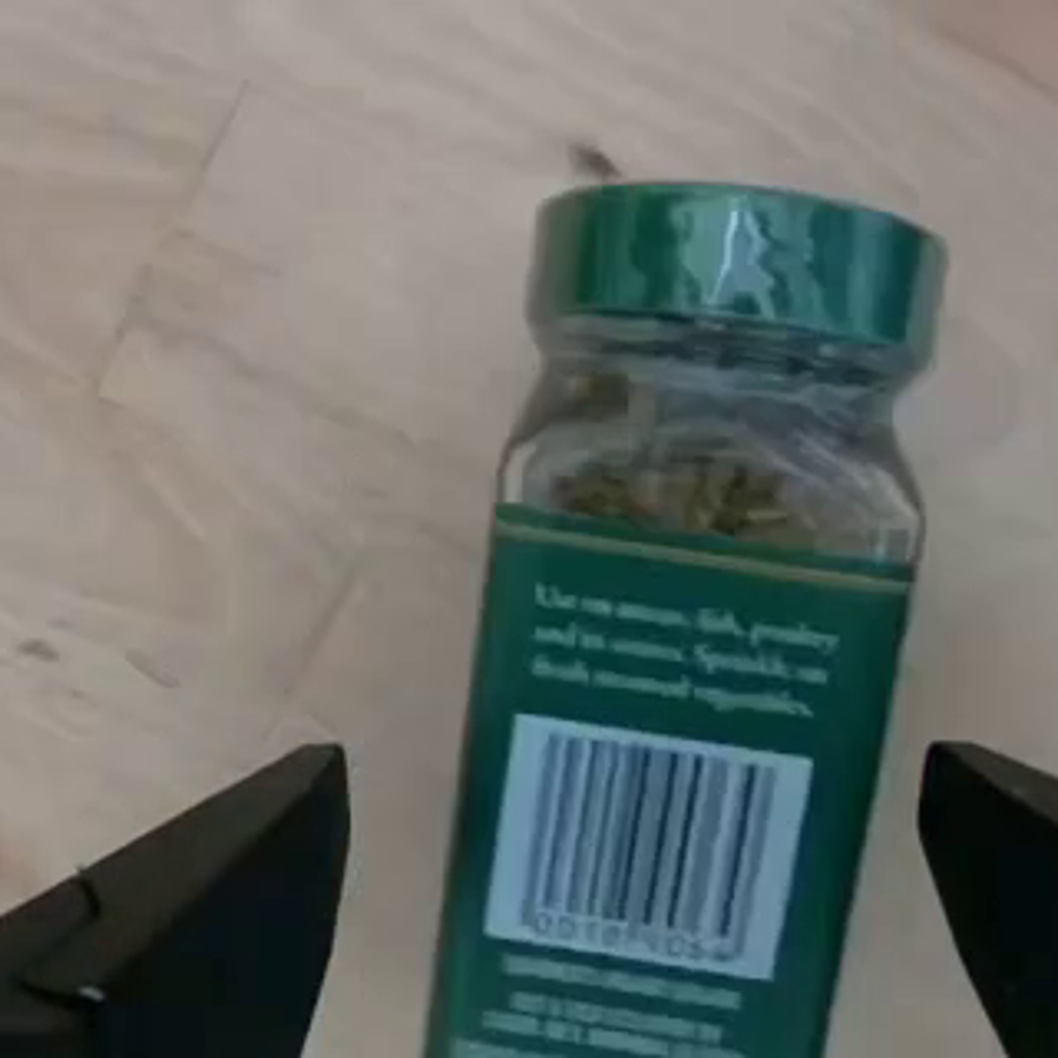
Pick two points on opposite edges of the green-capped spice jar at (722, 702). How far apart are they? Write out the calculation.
Real size ≈ 4.0 cm
Endpoints: (475, 671), (888, 724)
Size in the image = √((888 − 475)² + (724 − 671)²) = 416 px
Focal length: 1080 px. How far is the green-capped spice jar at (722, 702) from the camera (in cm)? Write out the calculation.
Distance from the camera = focal length × real size / size in the image = 1080 × 4.0 / 416 = 10.4 cm
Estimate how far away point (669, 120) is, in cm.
14.4
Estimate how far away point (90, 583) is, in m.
0.15
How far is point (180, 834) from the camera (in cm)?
8.3
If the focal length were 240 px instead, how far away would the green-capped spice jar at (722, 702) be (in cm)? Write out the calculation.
Distance from the camera = focal length × real size / size in the image = 240 × 4.0 / 416 = 2.3 cm
